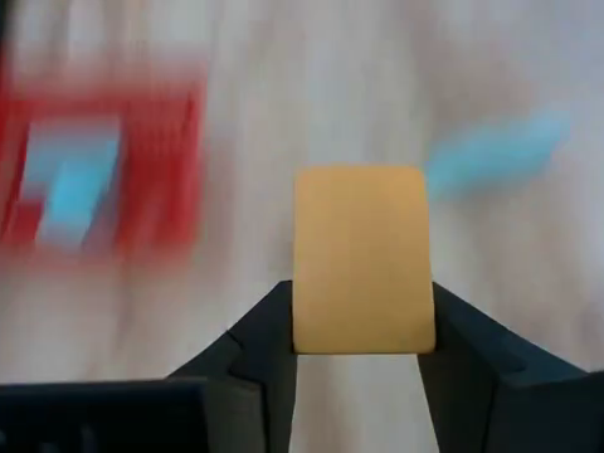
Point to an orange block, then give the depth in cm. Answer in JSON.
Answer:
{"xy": [361, 257], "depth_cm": 9.4}

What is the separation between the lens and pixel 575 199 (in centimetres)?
27.7

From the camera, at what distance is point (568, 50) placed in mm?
319

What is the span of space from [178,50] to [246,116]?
0.083 meters

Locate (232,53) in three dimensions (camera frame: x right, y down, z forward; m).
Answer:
(-0.055, -0.136, 0.322)

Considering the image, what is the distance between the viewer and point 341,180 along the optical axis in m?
0.099

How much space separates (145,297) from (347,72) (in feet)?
0.719

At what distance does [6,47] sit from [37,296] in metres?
0.209

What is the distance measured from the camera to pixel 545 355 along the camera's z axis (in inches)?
2.53

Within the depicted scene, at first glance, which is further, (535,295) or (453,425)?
(535,295)

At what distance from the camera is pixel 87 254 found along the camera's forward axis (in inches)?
10.57

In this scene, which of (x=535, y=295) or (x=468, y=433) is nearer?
(x=468, y=433)

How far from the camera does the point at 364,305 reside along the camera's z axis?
0.091 m

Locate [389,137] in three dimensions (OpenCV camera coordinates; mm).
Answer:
(64, -64, 295)

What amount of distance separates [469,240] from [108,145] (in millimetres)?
249

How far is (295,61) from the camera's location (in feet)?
1.047

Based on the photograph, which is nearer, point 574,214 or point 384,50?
point 574,214

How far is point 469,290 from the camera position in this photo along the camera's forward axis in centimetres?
25.8
